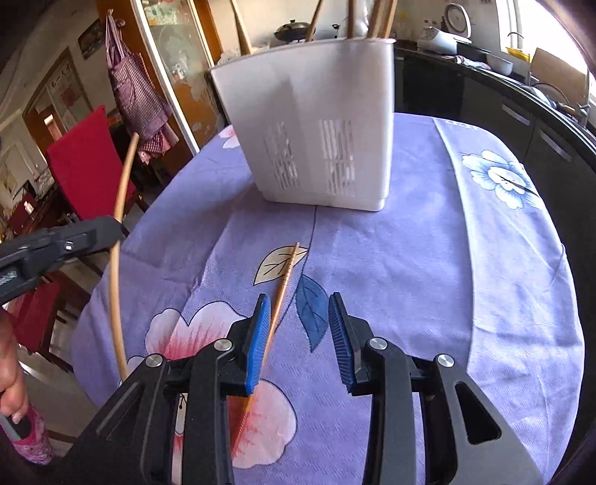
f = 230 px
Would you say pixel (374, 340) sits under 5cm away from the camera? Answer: Nope
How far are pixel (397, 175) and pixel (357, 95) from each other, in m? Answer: 0.142m
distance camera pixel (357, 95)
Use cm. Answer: 12.6cm
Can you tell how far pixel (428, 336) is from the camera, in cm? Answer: 13.4cm
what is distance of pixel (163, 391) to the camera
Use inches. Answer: 2.2in
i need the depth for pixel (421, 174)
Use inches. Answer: 9.3in
